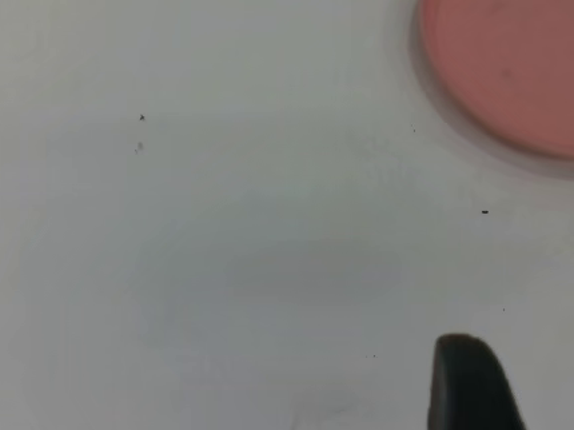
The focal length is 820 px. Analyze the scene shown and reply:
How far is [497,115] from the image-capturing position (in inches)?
19.04

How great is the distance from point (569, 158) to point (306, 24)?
180 mm

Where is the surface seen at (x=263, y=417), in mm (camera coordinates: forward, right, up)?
(411, -12, -102)

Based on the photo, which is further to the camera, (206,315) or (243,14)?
(243,14)

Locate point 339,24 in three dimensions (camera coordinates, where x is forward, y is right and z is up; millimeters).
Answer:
(519, 33, 121)

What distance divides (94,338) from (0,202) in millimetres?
102

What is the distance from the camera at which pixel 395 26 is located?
0.517m

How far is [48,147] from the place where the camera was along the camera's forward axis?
48.4 cm

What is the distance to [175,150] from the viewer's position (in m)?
0.482

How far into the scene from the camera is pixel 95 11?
527 mm

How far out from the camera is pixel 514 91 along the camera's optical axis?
19.44 inches

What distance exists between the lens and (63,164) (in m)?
0.478

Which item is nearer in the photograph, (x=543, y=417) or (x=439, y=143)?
(x=543, y=417)

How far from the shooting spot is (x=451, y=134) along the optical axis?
1.584 ft

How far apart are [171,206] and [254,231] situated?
0.165 feet

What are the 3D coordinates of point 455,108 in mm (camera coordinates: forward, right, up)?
(491, 101, 64)

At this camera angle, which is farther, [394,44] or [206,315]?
[394,44]

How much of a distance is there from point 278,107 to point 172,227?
0.099m

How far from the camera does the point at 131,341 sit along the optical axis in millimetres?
430

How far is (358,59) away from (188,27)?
0.110 m

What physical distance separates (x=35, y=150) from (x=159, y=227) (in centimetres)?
9.2
